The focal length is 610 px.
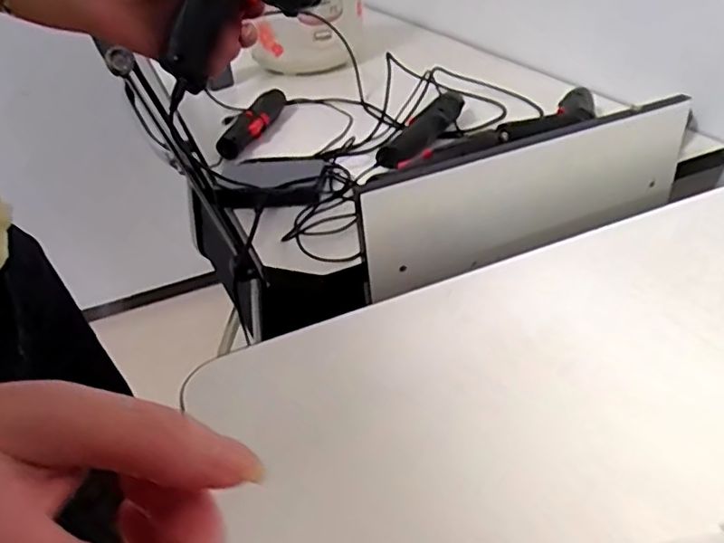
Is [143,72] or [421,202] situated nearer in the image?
[421,202]

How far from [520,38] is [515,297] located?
98.0cm

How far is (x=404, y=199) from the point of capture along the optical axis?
0.577 m

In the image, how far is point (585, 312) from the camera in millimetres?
511

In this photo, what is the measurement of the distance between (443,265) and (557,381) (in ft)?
0.664

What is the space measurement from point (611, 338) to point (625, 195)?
10.50 inches

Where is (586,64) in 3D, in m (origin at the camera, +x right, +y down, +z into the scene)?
(0.474, -0.435, 1.276)

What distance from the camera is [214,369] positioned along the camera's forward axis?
48.7 centimetres

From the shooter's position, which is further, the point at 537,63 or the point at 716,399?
the point at 537,63

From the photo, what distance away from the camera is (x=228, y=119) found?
37.40 inches

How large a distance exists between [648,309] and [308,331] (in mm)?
285

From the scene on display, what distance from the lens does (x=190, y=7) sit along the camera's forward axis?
1.457 feet

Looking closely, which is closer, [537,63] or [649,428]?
[649,428]

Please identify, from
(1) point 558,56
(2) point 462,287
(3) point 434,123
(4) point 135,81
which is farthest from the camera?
(1) point 558,56

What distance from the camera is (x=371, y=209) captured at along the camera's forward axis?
1.856 feet

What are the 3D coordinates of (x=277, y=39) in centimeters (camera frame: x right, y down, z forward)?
(-15.2, -41.8, 109.1)

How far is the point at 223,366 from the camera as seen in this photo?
1.617ft

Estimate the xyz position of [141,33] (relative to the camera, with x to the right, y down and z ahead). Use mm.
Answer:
(-164, -178, 452)

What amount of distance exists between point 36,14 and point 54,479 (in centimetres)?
43.2

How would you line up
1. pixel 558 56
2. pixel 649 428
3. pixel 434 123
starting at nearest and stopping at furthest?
pixel 649 428, pixel 434 123, pixel 558 56

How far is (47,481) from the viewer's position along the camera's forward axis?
0.147m

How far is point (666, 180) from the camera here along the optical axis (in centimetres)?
70.5

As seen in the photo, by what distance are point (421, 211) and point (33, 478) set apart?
479 millimetres
